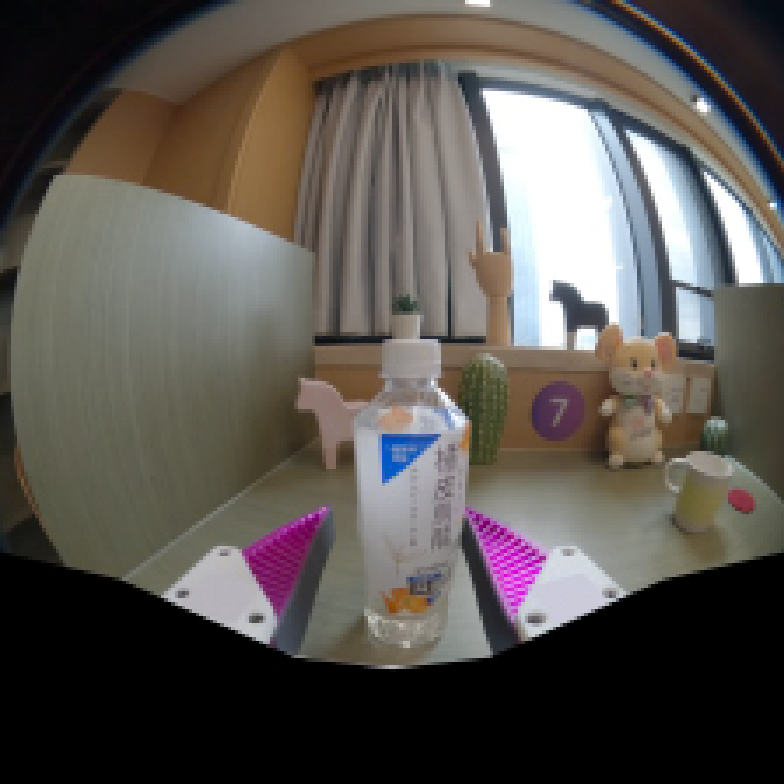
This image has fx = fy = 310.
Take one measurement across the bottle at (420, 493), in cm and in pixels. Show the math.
Physical size ≈ 5.2 cm
Opposite edges: (358, 493), (463, 493)
Apparent size = 463 - 358 = 105 px
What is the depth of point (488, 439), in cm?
49.3
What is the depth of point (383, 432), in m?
0.134
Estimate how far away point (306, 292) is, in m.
0.582
